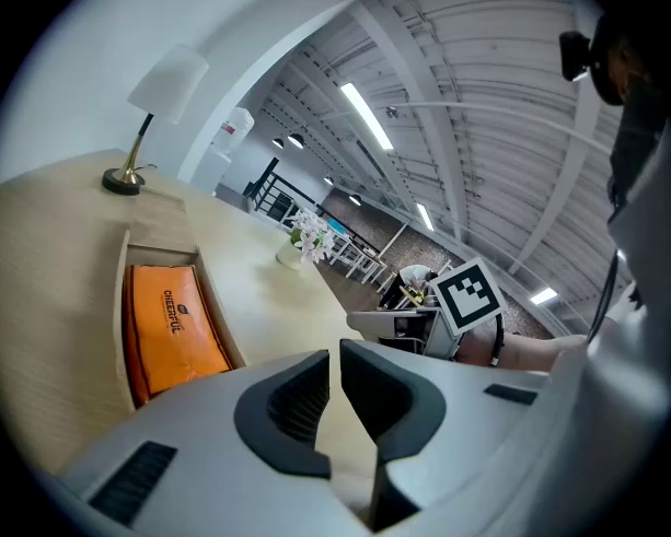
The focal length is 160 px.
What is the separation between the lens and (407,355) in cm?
7.8

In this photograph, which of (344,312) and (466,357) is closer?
(466,357)

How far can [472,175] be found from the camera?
6.655 ft

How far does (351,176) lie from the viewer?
498.8 cm

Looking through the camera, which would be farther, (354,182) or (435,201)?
(354,182)

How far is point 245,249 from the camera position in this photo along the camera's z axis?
18.13 inches

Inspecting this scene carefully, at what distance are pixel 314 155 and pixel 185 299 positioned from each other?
6.061 metres

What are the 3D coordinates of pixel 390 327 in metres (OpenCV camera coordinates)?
(0.060, 0.065, 0.171)

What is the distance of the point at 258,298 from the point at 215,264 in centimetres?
12.7

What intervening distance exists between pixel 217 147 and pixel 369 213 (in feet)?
15.073

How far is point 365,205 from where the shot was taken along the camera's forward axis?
5.158m

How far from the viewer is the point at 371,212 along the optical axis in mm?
5062

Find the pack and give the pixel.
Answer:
[175, 323]

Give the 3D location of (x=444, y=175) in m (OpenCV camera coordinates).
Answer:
(1.852, -1.559, 2.249)

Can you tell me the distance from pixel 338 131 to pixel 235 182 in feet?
11.194

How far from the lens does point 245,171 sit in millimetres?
4347

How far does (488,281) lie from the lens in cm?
13.5

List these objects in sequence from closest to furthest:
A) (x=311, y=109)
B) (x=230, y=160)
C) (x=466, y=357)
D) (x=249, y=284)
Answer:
(x=466, y=357)
(x=249, y=284)
(x=230, y=160)
(x=311, y=109)
